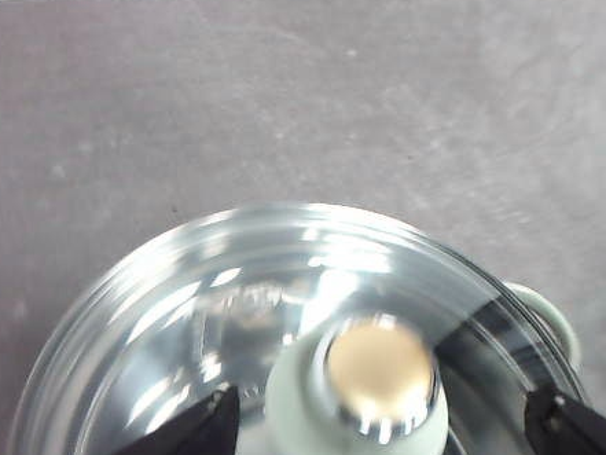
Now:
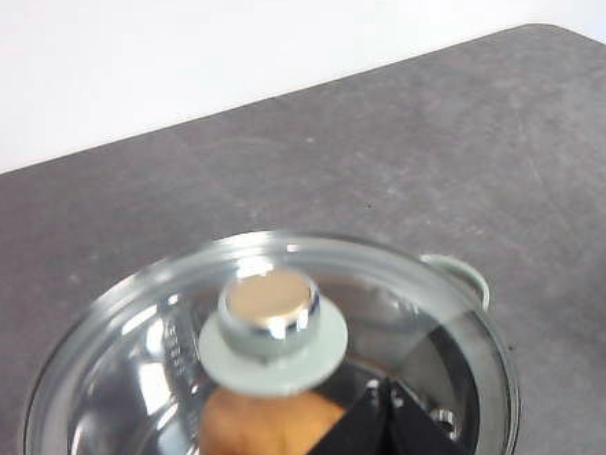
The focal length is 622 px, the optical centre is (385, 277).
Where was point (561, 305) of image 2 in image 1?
[599, 330]
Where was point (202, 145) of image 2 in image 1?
[226, 26]
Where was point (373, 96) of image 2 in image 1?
[426, 15]
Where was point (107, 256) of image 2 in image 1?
[103, 150]
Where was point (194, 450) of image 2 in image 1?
out of view
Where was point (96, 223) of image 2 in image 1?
[92, 101]
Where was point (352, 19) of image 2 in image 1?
out of view
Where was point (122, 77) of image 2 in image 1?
out of view
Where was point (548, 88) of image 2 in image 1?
out of view
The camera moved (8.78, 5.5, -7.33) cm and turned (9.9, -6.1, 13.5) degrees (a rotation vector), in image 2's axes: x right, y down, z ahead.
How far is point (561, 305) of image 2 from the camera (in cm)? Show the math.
Same point in image 1: (599, 330)
Lens distortion: small
Corrected for the turn = (599, 330) rotated by (-9.9, 6.1, -13.5) degrees = (702, 381)
Shift in x = 702 - 561 = 141 px
Pixels from centre = 702 - 385 = 317 px
Depth = (focal length * move right - pixels from centre * move ahead) / shift = (622 * 8.78 - 317 * (-7.33)) / 141 = (5461.16 - (-2323.61)) / 141 = 7784.77 / 141 = 55.2 cm
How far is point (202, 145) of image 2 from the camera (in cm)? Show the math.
Same point in image 1: (226, 26)
Lens distortion: small
Corrected for the turn = (226, 26) rotated by (-9.9, 6.1, -13.5) degrees = (262, 180)
Shift in x = 262 - 202 = 60 px
Pixels from centre = 262 - 385 = -123 px
Depth = (focal length * move right - pixels from centre * move ahead) / shift = (622 * 8.78 - (-123) * (-7.33)) / 60 = (5461.16 - 901.59) / 60 = 4559.57 / 60 = 76.0 cm
